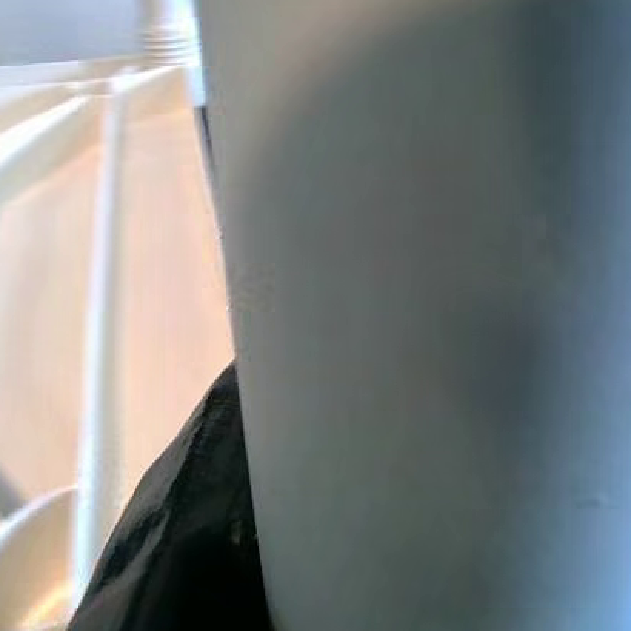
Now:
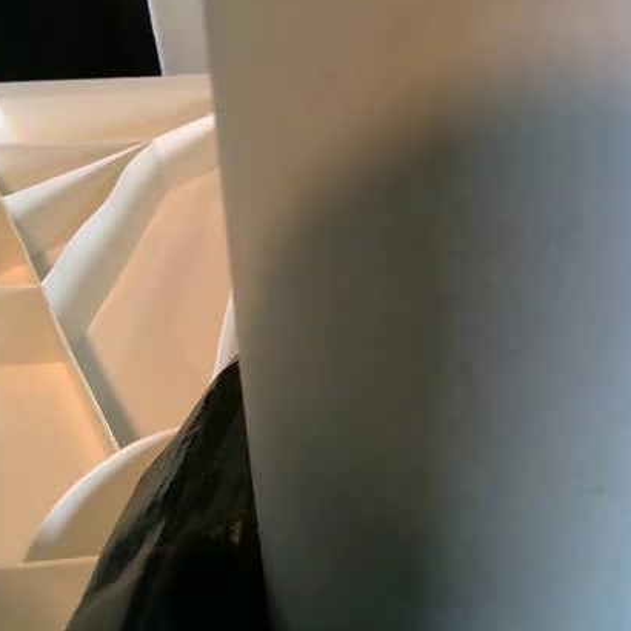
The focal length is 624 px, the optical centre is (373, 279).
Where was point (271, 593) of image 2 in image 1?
on the gripper
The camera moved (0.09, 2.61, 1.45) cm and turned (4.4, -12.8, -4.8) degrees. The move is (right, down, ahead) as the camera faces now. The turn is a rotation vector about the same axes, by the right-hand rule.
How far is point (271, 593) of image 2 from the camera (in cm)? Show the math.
Match in image 1: it moves with the camera, so can't triangulate
Estimated depth ≈ 6.1 cm
